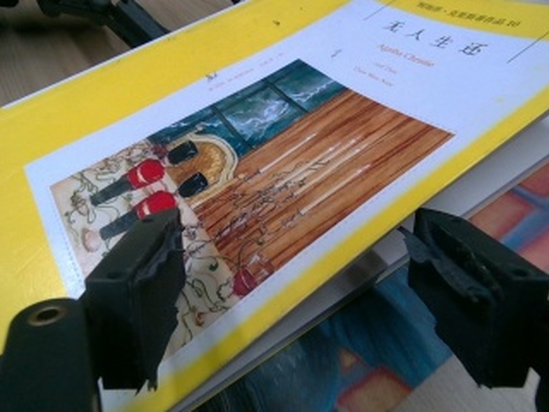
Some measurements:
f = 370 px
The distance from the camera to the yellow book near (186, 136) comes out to 0.141 meters.
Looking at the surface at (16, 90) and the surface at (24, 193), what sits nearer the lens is the surface at (24, 193).
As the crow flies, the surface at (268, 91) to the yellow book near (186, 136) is 0.038 meters.
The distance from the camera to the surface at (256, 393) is 0.104 meters.
